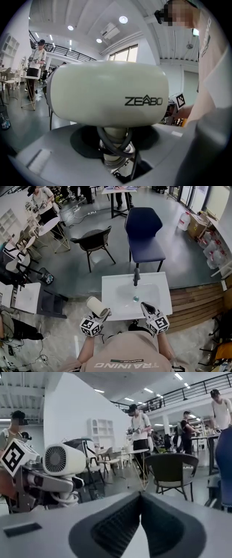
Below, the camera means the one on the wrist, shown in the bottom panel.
Please report the distance between the lens and the dryer at column 63, row 462. Measure in centimeters. A rough figure will do. Spell it out.
Twenty-four centimetres
Please report the distance between the lens and the surface at column 119, row 488. Measure in centimeters. A rough figure will do. Spell it out.
Two hundred thirty-three centimetres
Please report the distance between the lens and the surface at column 70, row 397. Measure in centimeters. A rough figure will do. Spell it out.
Three hundred thirty-seven centimetres
Please report the distance between the lens and the surface at column 158, row 488. Measure in centimeters. A rough figure will do. Spell it out.
One hundred nine centimetres
Please report the distance between the lens and the surface at column 230, row 375. Measure in centimeters. A rough figure will do. Spell it out.
Two hundred forty-nine centimetres
Please report the distance between the lens and the surface at column 116, row 471. Measure in centimeters. A rough figure will do. Spell it out.
Three hundred ninety-six centimetres
